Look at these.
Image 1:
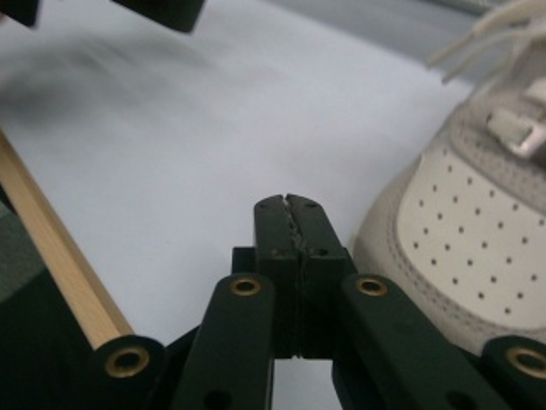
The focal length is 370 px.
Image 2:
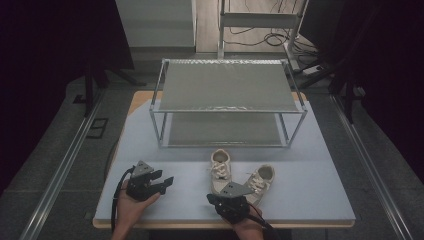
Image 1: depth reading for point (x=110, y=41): 10 inches
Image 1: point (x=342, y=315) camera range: 3 inches
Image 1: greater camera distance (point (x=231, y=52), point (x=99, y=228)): point (x=231, y=52)
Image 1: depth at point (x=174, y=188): 7 inches
